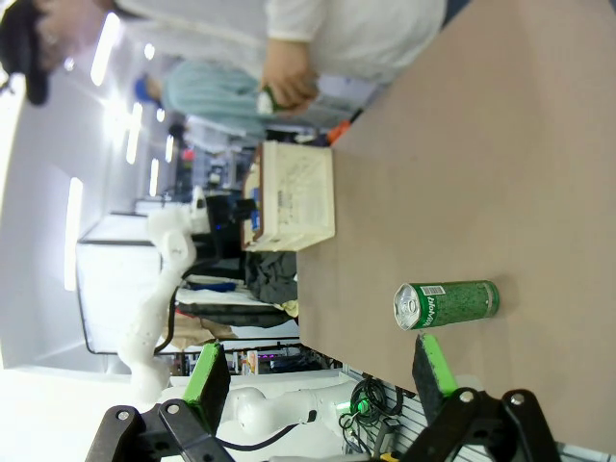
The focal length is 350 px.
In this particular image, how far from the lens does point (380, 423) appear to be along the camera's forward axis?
0.833 meters

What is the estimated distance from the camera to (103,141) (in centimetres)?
292.6

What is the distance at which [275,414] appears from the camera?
2.986 feet

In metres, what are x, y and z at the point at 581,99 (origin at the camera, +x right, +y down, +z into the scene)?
(0.279, -0.145, 0.265)

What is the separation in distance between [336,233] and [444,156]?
456mm

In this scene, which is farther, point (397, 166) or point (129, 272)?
point (129, 272)

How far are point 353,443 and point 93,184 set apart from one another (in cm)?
307.5

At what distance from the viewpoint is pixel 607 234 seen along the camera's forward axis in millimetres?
248

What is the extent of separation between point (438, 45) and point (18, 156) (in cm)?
257.3

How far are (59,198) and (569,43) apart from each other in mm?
3045

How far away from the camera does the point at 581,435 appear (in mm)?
241

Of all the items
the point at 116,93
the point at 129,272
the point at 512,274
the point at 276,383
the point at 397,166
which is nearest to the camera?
the point at 512,274

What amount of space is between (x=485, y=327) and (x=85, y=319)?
2.396 metres

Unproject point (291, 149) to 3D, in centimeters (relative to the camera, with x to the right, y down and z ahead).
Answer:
(-5.3, -23.5, 89.4)

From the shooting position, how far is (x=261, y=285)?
192.2cm

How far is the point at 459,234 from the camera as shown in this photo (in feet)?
1.534

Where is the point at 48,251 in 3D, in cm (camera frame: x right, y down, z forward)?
(-194.7, 8.9, 209.0)

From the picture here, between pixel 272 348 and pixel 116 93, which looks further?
pixel 116 93

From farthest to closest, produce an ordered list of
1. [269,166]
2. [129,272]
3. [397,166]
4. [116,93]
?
1. [116,93]
2. [129,272]
3. [269,166]
4. [397,166]

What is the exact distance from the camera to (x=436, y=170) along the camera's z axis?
52.0 centimetres

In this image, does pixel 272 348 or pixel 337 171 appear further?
pixel 272 348

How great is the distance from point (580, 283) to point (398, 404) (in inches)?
24.44

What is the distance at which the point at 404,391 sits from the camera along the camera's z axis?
0.768 metres
